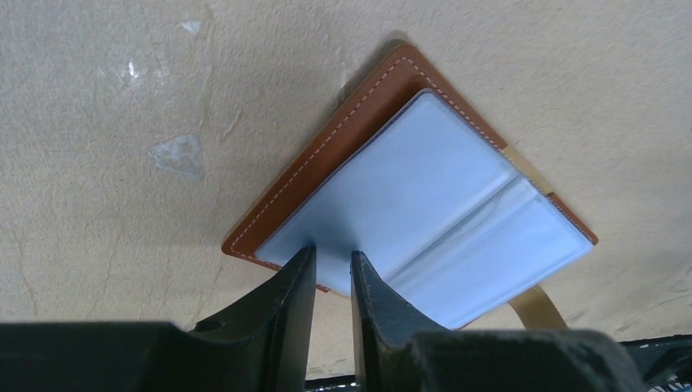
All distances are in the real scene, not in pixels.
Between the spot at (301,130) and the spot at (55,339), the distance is 92 mm.
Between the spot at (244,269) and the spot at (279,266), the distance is 15 mm.
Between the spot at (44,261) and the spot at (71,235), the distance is 18 mm.
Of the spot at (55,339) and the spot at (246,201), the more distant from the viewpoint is the spot at (246,201).
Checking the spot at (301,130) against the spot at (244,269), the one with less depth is the spot at (301,130).
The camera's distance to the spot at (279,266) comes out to 157 mm.
